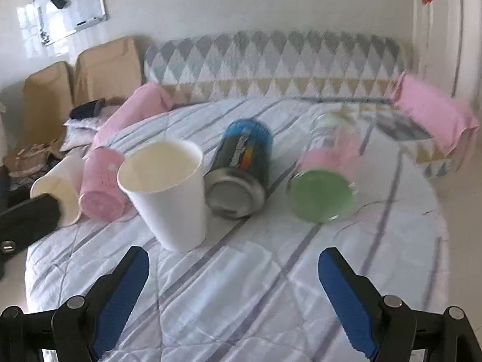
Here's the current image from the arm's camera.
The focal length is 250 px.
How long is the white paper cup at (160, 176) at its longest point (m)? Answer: 0.095
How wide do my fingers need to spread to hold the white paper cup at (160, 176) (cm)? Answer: 5.7
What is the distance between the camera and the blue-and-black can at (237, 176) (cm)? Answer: 22.2
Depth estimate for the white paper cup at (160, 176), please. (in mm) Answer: 201
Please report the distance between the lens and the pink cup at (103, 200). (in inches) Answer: 9.7
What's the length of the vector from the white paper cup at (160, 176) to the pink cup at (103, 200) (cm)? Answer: 9.5
